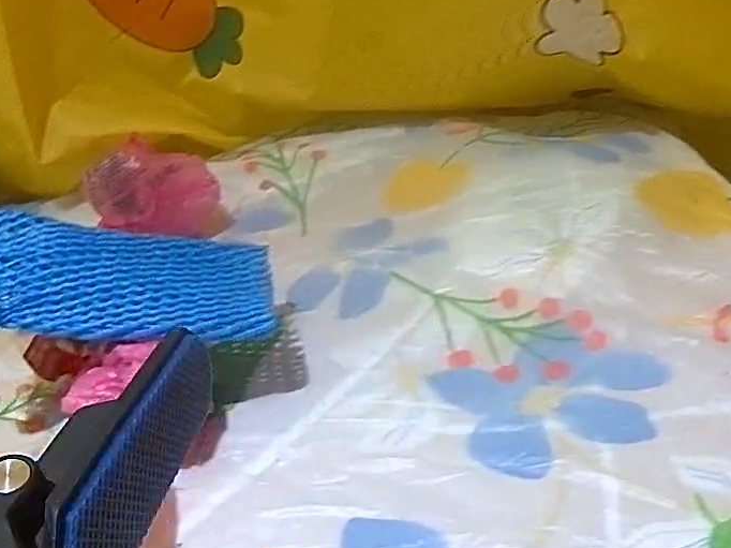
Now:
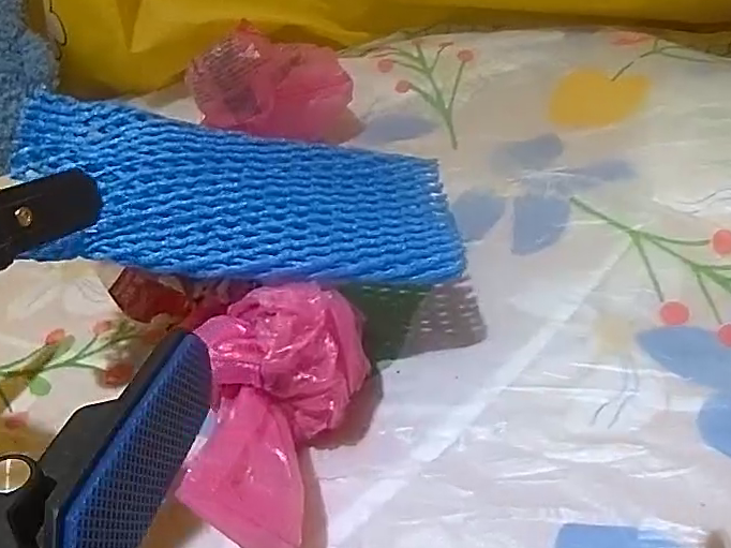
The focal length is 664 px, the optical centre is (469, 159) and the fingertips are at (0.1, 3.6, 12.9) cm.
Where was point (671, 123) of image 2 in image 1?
[483, 201]
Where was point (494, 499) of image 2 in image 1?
[300, 500]
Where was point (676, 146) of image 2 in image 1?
[484, 220]
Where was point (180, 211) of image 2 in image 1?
[68, 291]
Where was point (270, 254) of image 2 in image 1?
[133, 320]
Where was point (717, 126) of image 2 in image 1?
[522, 200]
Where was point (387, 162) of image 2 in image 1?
[228, 249]
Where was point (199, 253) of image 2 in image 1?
[82, 321]
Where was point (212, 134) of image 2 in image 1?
[95, 232]
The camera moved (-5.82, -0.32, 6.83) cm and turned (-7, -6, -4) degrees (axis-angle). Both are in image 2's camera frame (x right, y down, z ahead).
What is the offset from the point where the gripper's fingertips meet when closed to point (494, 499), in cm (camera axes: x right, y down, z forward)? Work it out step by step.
Match in image 1: (300, 500)
Lens distortion: too large to triangulate
Depth ≈ 18.7 cm
Right of the camera ≈ 0.8 cm
Down from the camera ≈ 10.6 cm
From the fingertips = (right, down, depth) - fingertips = (0.8, 10.6, 18.7) - (0.1, 3.6, 12.9) = (0.7, 7.0, 5.8) cm
Between the fingers? no
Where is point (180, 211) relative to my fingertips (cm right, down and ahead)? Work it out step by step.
Match in image 1: (68, 291)
Lens distortion: too large to triangulate
Depth ≈ 21.6 cm
Right of the camera ≈ -10.1 cm
Down from the camera ≈ 1.8 cm
From the fingertips = (right, down, depth) - fingertips = (-10.1, 1.8, 21.6) - (0.1, 3.6, 12.9) = (-10.2, -1.8, 8.7) cm
Between the fingers? no
